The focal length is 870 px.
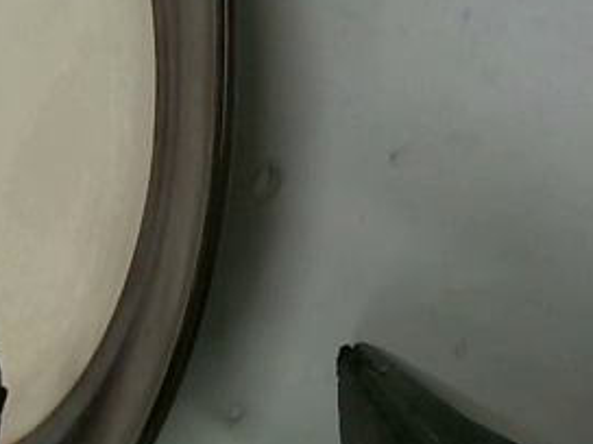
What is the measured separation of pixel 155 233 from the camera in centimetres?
15.5

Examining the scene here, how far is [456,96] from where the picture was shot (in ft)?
0.46

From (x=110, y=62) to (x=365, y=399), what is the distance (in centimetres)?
9.3

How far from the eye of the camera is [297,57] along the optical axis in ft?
0.51

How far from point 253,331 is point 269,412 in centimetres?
1.5

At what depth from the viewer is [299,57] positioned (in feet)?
0.51

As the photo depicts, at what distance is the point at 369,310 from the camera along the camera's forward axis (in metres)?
0.15

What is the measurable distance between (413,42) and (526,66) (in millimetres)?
19

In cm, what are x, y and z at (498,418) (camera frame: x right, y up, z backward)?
(3.1, -3.1, -13.7)

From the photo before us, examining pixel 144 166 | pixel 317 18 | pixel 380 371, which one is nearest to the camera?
pixel 380 371

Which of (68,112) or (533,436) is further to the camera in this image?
(68,112)

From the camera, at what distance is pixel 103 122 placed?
18.2 centimetres

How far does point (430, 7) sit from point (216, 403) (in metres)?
0.08

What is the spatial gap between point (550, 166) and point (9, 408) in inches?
5.49

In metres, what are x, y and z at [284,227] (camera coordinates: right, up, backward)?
(-0.002, -0.001, -0.158)

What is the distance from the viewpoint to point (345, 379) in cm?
14.4

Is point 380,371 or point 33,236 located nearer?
point 380,371

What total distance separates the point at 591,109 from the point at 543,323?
0.03 meters

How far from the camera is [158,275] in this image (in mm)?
153

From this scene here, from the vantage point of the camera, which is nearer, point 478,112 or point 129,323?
point 478,112

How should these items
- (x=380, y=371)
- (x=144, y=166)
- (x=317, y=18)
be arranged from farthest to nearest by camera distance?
(x=144, y=166), (x=317, y=18), (x=380, y=371)

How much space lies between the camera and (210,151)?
14.3 cm

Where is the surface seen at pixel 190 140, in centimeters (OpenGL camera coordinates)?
(-1.8, 1.4, -14.6)
